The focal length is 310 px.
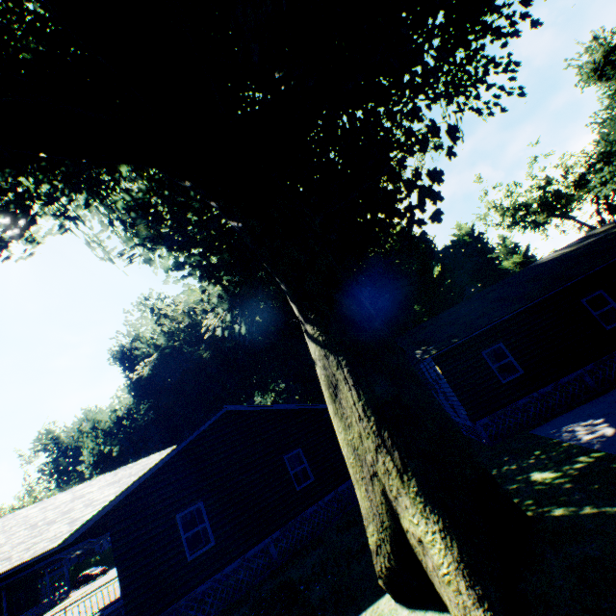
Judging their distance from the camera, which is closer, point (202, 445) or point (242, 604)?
point (242, 604)

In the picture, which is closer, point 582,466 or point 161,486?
point 582,466

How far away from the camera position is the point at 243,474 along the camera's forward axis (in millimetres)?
13688

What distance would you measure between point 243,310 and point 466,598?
45.2ft

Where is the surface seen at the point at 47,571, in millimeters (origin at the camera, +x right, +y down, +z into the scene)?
(-35213, 35603, 41656)

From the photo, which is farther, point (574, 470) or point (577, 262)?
point (577, 262)

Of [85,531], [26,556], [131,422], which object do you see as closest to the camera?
[26,556]

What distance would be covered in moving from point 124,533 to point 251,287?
11657 millimetres

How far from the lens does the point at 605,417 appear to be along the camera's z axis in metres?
10.4

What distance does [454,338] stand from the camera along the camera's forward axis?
14.1m

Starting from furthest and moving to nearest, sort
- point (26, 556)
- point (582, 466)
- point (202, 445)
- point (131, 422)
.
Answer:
point (131, 422) > point (202, 445) > point (26, 556) > point (582, 466)

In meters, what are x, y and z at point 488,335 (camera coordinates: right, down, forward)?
(8.58, 1.30, 14.65)

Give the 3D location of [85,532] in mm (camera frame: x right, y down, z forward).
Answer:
(-8014, 8084, 11078)

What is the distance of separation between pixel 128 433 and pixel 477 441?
27.5 m

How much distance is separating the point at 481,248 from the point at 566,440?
5350 centimetres

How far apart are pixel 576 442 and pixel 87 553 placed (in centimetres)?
8582

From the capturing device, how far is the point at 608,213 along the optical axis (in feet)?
154

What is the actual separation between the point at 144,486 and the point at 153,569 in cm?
267

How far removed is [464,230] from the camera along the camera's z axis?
5719 cm

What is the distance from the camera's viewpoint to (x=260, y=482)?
13820 millimetres

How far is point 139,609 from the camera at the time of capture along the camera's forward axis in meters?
10.1

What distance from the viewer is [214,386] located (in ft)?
89.9

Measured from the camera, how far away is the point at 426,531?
18.0 feet
